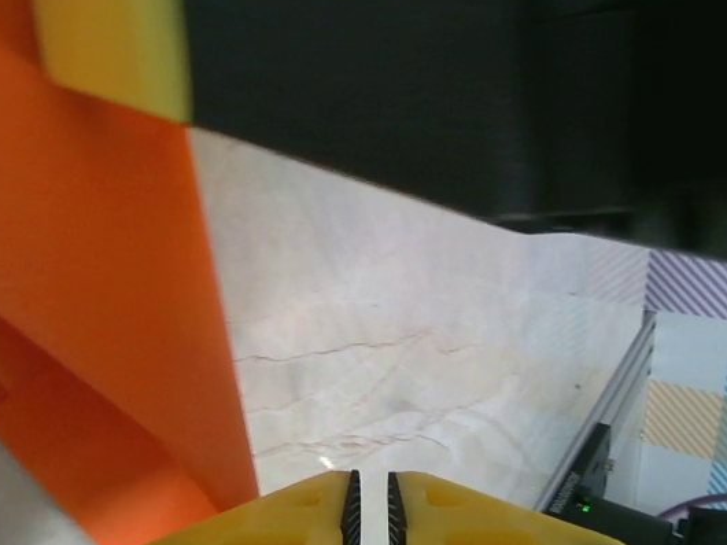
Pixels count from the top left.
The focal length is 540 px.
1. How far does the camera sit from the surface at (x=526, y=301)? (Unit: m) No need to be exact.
It's about 0.26 meters away.
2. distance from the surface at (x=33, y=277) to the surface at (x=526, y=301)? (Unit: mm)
I'd say 217 millimeters.
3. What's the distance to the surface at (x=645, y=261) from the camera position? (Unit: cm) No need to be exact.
Roughly 50 centimeters.
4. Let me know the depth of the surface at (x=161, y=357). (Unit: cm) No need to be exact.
I'd say 10 centimeters.
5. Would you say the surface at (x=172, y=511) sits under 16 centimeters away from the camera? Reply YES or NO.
YES
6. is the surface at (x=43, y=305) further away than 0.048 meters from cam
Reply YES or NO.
YES
